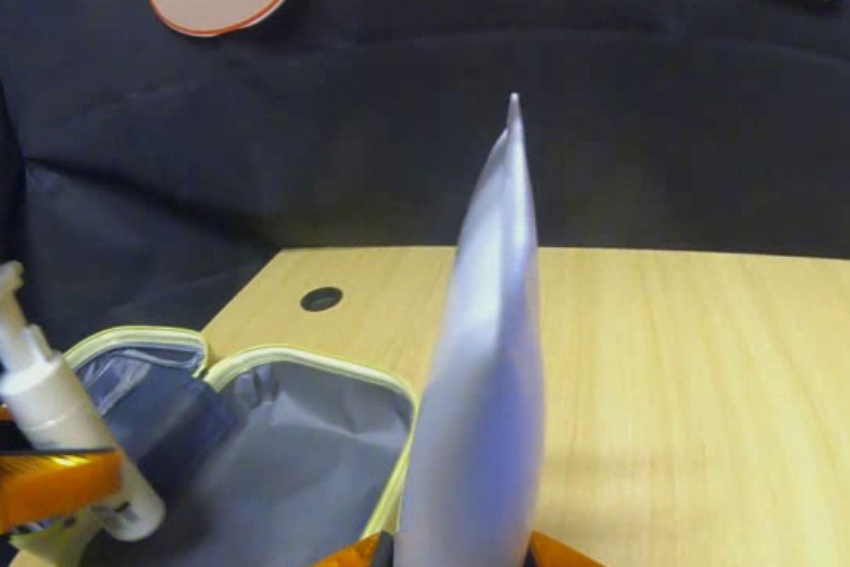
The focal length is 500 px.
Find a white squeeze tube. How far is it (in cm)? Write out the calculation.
Pixel: (477, 437)
Endpoints: (432, 361), (542, 378)
Span in the image = √((542 - 432)² + (378 - 361)²) = 111 px
True span ≈ 2.3 cm
Depth = focal length · true span / span in the image = 500 · 2.3 / 111 = 10.4 cm
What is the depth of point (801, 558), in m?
0.26
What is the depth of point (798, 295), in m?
0.51
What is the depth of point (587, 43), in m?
0.43
